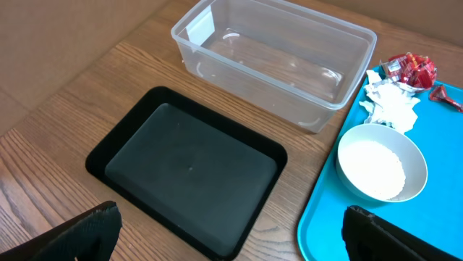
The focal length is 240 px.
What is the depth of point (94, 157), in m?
0.37
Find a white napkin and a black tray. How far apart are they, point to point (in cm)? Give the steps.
White napkin: pixel (389, 109), depth ≈ 39.1 cm
Black tray: pixel (184, 162), depth ≈ 39.5 cm
Offset across the image ≈ 35.6 cm
Depth offset = 39.5 - 39.1 = 0.4 cm
Total distance = √(offset across the image² + depth offset²) = √(35.6² + 0.4²) = 35.6 cm
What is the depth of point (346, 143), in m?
0.36
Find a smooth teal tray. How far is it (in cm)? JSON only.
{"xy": [428, 216], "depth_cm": 33.8}
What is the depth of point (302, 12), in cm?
43.0
